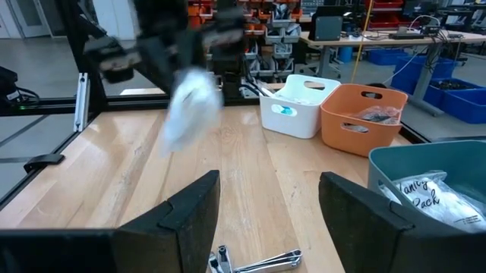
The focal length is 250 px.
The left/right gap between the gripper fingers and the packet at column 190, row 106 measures 0.057 m left.
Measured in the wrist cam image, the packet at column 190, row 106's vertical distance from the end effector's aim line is 0.007 m up.
